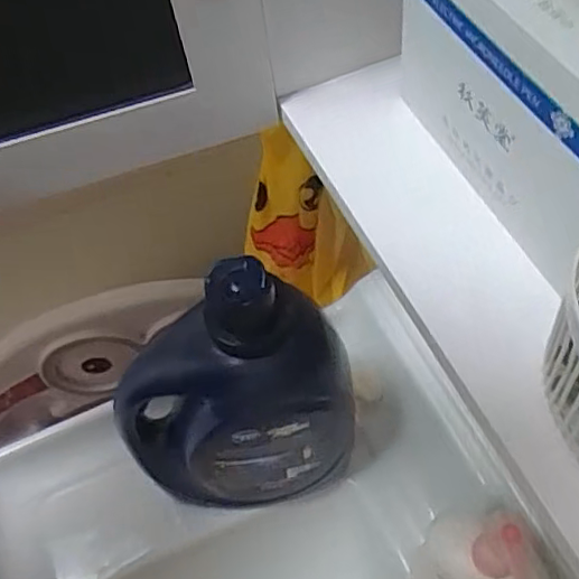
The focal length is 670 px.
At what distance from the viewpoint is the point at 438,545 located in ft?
1.688

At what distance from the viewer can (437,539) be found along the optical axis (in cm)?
51.5

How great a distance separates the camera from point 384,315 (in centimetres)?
67.8

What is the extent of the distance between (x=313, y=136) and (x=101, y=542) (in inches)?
17.26

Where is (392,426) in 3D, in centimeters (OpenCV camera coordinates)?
(10.3, 13.4, 66.9)

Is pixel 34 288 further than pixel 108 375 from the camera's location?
Yes

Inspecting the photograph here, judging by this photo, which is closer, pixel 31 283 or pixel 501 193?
pixel 501 193

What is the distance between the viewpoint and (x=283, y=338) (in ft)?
1.522

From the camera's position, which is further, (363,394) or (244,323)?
(363,394)

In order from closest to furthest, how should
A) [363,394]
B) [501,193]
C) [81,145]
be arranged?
[501,193]
[81,145]
[363,394]

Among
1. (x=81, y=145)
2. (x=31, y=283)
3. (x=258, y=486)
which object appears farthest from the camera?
(x=31, y=283)

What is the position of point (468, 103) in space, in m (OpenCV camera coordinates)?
(0.095, -0.099, 0.348)

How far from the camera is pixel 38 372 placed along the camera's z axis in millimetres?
777

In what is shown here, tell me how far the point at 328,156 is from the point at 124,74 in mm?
178

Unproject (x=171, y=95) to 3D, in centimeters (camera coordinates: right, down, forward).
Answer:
(-7.1, -11.8, 40.3)

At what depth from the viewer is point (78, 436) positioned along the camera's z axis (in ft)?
2.185

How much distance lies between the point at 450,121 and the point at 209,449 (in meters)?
0.309

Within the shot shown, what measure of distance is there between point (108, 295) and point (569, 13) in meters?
0.572

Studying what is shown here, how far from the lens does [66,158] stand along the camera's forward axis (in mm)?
425

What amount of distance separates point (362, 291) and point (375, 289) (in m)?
0.019

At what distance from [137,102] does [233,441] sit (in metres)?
0.262

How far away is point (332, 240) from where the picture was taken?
0.723 m

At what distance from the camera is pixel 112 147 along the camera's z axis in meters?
0.432
